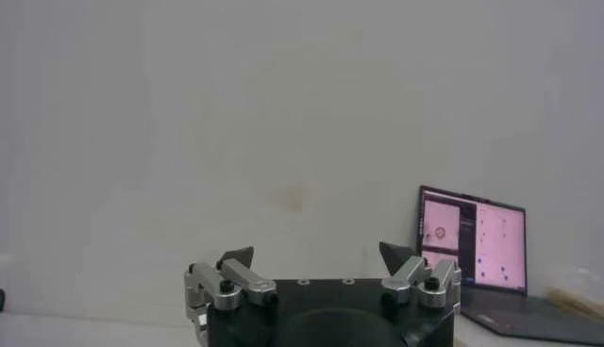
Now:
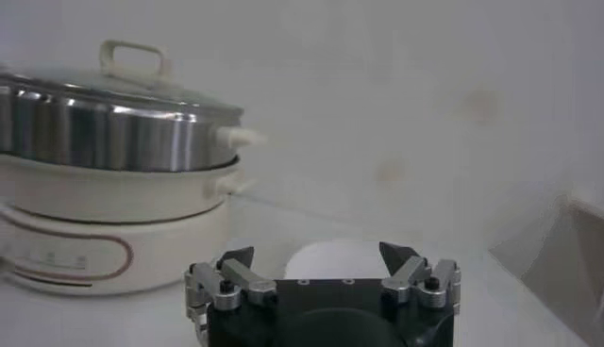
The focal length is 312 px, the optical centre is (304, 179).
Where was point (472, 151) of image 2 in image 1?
[286, 241]
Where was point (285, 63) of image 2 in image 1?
[94, 155]
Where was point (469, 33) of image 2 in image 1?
[276, 138]
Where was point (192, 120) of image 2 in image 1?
out of view
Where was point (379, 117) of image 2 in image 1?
[197, 211]
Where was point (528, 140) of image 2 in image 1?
[332, 229]
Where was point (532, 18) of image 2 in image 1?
[323, 130]
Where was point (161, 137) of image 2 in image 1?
out of view
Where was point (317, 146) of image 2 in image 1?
[129, 243]
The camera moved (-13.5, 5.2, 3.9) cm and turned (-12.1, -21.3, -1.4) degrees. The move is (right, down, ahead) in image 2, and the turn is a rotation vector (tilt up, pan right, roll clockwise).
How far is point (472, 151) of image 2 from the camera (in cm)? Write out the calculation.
Match in image 1: (286, 241)
Lens distortion: small
With the camera's turn undone = (286, 241) rotated by (12.1, 21.3, 1.4) degrees = (404, 176)
Disparity in x = 404 − 472 = -68 px
Pixels from centre = 404 − 304 = 100 px
Depth = (focal length × move right − pixels from centre × move ahead) ÷ disparity = (312 × (-13.5) − 100 × 3.9) ÷ (-68) = (-4212 − 390) ÷ (-68) = -4602 ÷ (-68) = 67.7 cm
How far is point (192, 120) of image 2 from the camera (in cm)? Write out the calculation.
Match in image 1: out of view, so can't triangulate
Estimated depth ≈ 33.6 cm
